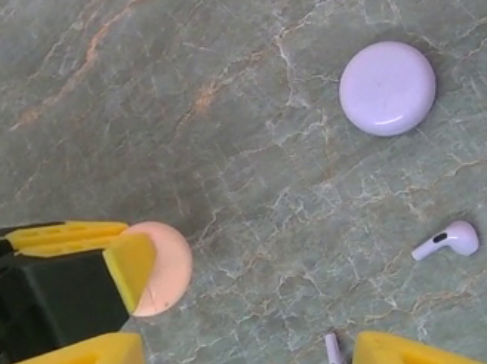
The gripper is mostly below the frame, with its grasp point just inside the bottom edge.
Question: Please estimate the fingertips' distance from the pale earbud at 462,237.
Answer: 20.4 cm

